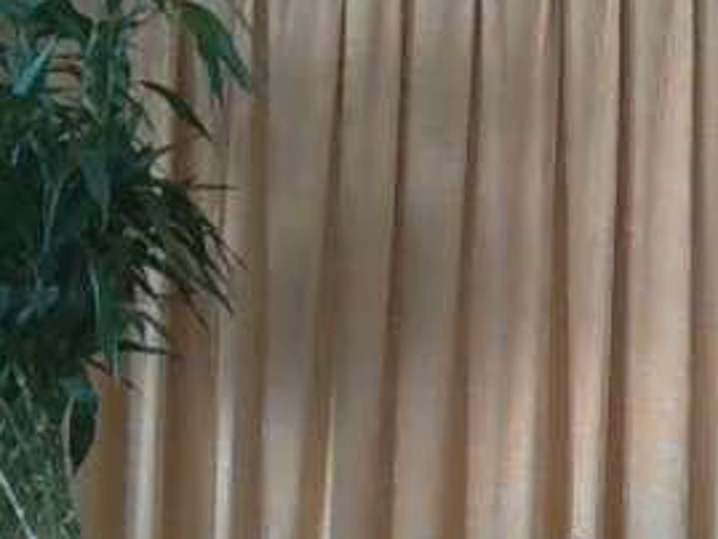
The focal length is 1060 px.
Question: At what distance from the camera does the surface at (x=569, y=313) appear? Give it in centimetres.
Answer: 249.1 cm

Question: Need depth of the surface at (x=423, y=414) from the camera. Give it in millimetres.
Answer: 2525 mm

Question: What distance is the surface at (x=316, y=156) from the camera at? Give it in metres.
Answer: 2.673 m

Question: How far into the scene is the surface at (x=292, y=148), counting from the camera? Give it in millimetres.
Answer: 2688 mm

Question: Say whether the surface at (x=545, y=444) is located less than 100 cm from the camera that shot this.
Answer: no

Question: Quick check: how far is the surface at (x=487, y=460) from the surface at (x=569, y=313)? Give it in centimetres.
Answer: 40.4 cm

